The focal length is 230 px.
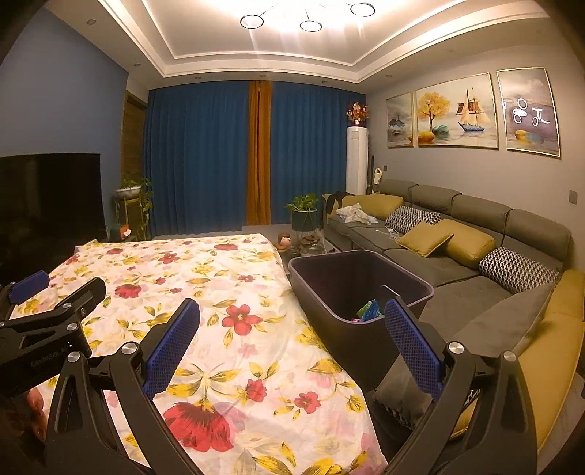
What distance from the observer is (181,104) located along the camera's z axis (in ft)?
8.69

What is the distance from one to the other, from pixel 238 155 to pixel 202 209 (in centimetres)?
95.4

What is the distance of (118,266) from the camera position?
0.50 metres

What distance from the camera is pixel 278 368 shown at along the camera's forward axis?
246 millimetres

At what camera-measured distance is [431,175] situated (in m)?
2.15

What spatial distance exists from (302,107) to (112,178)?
9.222 feet

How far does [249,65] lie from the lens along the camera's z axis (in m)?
2.37

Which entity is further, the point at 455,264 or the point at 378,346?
the point at 455,264

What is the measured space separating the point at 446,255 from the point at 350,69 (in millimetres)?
2875

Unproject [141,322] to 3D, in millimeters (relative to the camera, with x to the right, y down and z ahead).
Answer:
(-251, 141, 303)

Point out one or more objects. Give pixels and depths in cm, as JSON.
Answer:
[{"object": "grey sofa", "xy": [460, 297], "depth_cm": 92.2}, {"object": "dark grey bin", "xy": [328, 310], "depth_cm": 28.7}, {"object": "floral cloth", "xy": [219, 292], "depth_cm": 42.1}]

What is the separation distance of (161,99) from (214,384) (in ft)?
12.34

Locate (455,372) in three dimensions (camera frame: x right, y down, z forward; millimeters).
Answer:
(54, 43, 49)

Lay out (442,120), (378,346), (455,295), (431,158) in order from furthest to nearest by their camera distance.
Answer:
1. (431,158)
2. (442,120)
3. (455,295)
4. (378,346)

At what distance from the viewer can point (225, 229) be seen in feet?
10.87

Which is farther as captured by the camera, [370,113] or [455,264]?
[370,113]

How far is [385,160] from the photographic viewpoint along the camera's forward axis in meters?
3.00

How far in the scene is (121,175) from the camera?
6.724 ft
